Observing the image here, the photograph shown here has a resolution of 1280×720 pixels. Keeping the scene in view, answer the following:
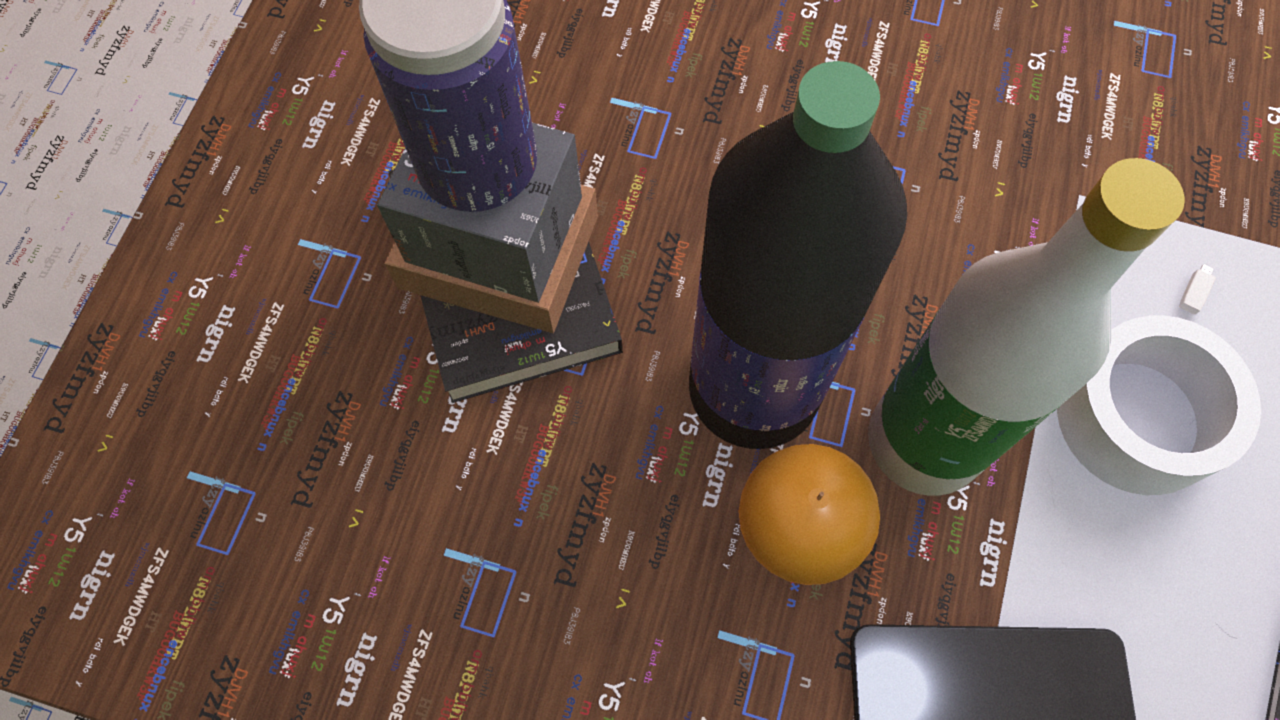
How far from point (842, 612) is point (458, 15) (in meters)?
0.401

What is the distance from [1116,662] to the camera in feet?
1.907

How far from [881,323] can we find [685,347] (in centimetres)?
13.4

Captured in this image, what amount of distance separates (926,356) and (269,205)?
47.1 centimetres

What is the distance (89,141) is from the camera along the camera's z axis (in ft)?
5.534

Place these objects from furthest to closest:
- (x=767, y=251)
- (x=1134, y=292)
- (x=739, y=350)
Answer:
(x=1134, y=292) → (x=739, y=350) → (x=767, y=251)

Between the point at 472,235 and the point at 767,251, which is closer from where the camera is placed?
the point at 767,251

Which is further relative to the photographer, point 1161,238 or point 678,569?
point 1161,238

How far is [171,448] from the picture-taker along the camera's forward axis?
0.643 metres

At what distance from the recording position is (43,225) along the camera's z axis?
1627 mm

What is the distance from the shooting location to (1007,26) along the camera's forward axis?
763mm

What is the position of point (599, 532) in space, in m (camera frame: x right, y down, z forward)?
(-0.025, 0.108, 0.621)

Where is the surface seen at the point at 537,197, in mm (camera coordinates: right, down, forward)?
(-58, -91, 558)

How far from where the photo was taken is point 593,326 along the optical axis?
2.124 ft

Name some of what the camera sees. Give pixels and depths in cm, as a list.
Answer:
- plug [1197,290]: 66.9 cm

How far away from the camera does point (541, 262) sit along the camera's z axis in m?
0.588

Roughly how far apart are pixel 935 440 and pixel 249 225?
1.600ft

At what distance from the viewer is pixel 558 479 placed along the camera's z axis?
0.634 m
